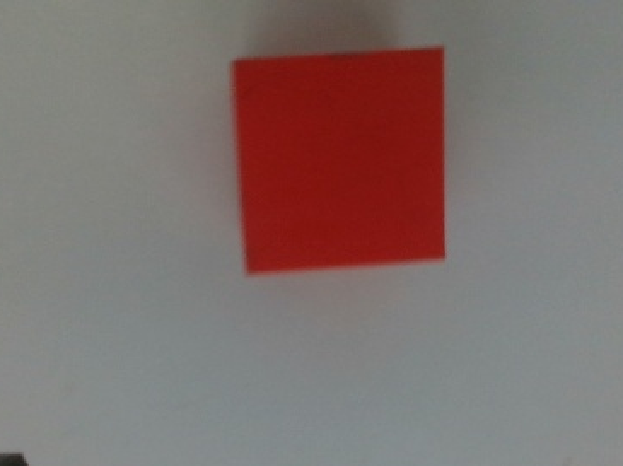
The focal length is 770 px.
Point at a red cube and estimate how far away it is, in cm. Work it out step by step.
Pixel: (338, 157)
Endpoints: (336, 54), (349, 267)
Apparent span = √((349 − 336)² + (267 − 54)²) = 213 px
Actual span ≈ 4.9 cm
Distance = focal length × actual span / apparent span = 770 × 4.9 / 213 = 17.7 cm
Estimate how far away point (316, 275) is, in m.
0.24
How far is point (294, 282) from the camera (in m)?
0.24
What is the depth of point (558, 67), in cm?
22.8
